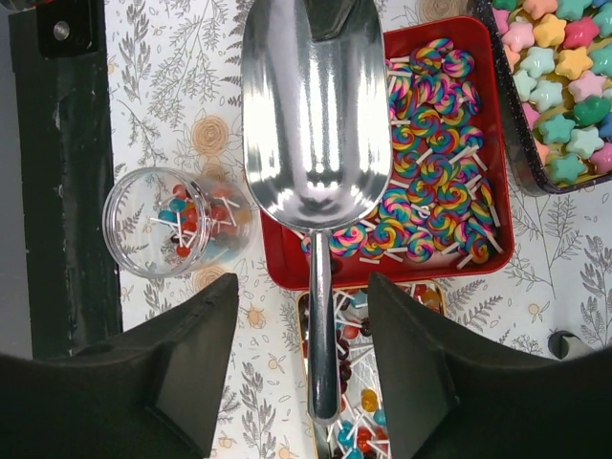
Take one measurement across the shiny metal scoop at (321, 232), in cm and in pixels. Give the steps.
Physical span ≈ 14.7 cm
Edges: (313, 41), (330, 423)
Apparent span = √((330 - 313)² + (423 - 41)²) = 382 px
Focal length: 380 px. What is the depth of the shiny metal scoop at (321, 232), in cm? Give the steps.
Depth = focal length × physical span / apparent span = 380 × 14.7 / 382 = 14.6 cm
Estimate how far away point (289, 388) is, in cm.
36.0
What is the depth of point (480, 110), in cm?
29.9
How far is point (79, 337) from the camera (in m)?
0.413
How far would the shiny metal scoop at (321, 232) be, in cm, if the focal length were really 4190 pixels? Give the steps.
Depth = focal length × physical span / apparent span = 4190 × 14.7 / 382 = 161.2 cm
